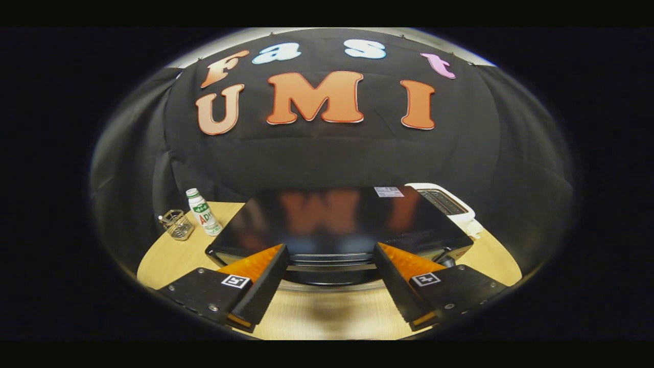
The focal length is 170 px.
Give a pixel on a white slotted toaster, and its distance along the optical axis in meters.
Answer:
[444, 201], 0.385 meters

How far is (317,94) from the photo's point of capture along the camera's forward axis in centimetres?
50.8

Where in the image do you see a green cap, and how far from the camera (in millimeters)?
[192,193], 379 millimeters

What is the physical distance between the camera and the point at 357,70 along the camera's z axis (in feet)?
1.49

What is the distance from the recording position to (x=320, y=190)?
32.3cm

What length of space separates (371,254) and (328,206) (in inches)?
4.78

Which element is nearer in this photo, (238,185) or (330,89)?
(330,89)

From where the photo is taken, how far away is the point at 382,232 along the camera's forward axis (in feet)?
0.67

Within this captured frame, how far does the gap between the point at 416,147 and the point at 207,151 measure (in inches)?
37.35

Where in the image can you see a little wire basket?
(179,225)

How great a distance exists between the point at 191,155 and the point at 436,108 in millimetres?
1195

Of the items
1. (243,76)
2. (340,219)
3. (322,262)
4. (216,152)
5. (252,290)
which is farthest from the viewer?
(216,152)

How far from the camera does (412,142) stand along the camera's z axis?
605 millimetres

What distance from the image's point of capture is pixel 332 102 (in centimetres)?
52.6

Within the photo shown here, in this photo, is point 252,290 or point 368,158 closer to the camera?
point 252,290

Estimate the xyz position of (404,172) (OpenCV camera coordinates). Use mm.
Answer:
(316, -91, 674)

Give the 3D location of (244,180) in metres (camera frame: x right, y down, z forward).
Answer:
(-0.404, -0.054, 0.703)

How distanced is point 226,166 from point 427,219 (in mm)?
793

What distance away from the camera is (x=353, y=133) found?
0.59 m

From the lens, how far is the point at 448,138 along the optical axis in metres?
0.58

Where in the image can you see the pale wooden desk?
(168, 255)
